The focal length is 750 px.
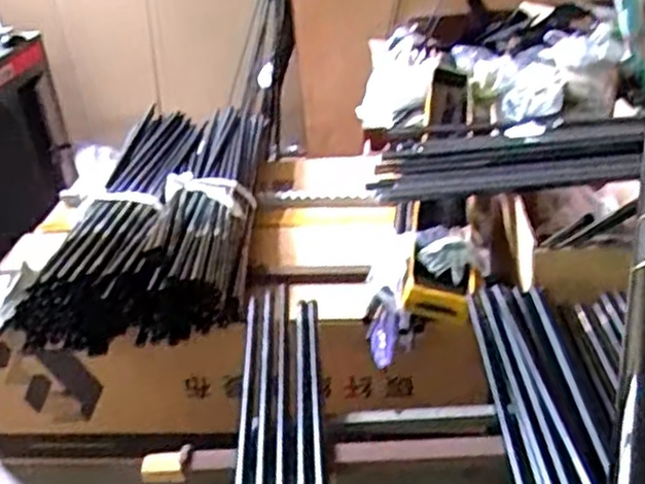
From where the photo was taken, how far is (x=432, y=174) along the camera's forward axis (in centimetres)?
167.3

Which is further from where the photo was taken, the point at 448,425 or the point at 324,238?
the point at 324,238

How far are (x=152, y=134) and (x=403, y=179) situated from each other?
0.84m

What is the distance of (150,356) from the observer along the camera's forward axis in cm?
153.3

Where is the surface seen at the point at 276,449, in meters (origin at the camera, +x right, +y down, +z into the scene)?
(-0.069, 0.310, 1.127)

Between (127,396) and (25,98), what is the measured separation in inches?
44.87

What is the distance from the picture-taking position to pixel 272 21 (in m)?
2.80

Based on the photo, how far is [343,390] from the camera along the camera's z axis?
1.59 metres

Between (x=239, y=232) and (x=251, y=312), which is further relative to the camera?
(x=239, y=232)

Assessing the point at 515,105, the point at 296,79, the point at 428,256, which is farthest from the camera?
the point at 296,79

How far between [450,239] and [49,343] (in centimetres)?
83.4

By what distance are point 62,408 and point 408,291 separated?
2.673 ft

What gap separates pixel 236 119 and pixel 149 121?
26.3 cm

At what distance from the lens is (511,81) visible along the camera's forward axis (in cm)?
230.2

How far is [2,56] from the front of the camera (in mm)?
2294

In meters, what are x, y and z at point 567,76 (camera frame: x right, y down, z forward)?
(0.693, -0.468, 2.135)

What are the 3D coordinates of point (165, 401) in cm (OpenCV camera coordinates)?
(-34.3, 34.7, 164.0)

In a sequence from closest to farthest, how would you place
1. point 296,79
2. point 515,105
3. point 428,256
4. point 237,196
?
point 428,256, point 237,196, point 515,105, point 296,79

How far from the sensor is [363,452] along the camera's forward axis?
107.2cm

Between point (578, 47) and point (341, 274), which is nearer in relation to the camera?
point (341, 274)

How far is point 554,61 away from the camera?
2228 mm

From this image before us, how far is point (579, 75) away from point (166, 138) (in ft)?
3.80

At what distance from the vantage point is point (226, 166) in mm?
1940
